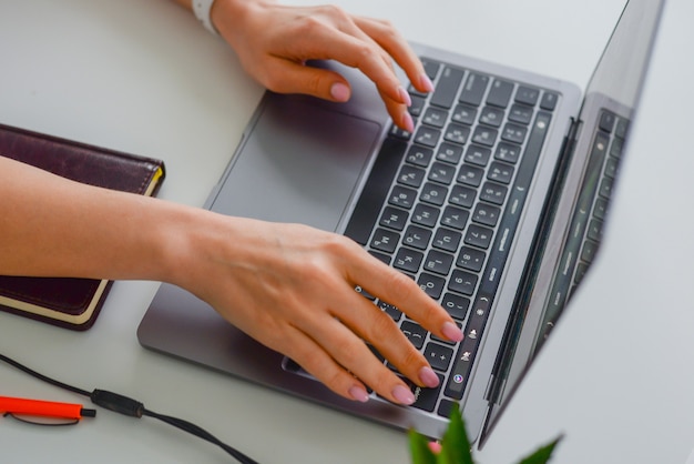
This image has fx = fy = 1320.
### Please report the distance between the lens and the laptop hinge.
93.3 cm

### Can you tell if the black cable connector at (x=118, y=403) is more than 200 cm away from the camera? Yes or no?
no

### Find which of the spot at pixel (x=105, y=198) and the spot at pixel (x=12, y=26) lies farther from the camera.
the spot at pixel (x=12, y=26)

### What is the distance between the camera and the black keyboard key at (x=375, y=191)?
97.3 cm

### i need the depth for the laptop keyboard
96.7 cm

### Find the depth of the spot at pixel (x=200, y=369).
89.2 cm

